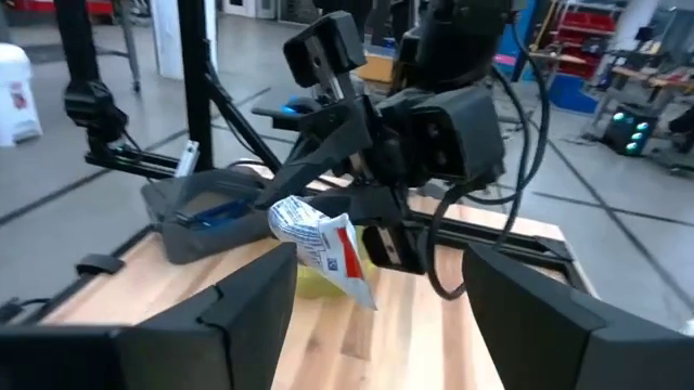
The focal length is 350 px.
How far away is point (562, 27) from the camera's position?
198.04 inches

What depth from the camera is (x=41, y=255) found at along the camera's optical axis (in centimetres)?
164.4

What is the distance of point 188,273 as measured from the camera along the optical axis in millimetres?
532

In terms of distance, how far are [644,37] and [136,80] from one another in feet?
20.279

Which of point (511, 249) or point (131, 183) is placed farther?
point (131, 183)

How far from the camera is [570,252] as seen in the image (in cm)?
67.0

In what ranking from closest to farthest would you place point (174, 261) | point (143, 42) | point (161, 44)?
point (174, 261) < point (161, 44) < point (143, 42)

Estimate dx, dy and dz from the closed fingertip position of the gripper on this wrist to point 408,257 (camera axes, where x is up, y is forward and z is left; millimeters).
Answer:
(-27, 153, -35)

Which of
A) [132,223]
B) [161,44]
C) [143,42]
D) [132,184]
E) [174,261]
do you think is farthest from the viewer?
[143,42]

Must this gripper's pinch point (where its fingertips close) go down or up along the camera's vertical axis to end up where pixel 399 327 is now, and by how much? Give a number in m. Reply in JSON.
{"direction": "down", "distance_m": 0.166}

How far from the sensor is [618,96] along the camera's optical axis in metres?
4.542

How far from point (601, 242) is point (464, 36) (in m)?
2.818

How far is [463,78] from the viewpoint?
25.9cm

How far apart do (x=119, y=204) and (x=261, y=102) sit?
1.510 m

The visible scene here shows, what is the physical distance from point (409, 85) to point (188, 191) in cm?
47.2

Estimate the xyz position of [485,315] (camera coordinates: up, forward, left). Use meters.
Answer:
(-0.030, 0.090, -0.035)

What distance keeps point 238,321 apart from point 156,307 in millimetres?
488

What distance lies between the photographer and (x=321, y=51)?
0.225 meters

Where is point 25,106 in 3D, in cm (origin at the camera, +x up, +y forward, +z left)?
(63.3, 244.6, 225.4)

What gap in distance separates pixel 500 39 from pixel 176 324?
0.269 metres

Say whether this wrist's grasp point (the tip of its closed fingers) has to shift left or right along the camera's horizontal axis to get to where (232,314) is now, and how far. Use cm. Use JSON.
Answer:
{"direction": "left", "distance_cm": 3.1}

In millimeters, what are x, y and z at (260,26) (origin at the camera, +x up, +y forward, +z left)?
(2702, 5546, 1364)

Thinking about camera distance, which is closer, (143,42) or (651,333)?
(651,333)

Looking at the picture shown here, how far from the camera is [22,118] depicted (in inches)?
96.27

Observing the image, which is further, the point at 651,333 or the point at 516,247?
the point at 516,247

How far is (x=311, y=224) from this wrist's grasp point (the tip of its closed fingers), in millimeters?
56

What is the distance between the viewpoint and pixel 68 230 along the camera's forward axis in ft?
5.990
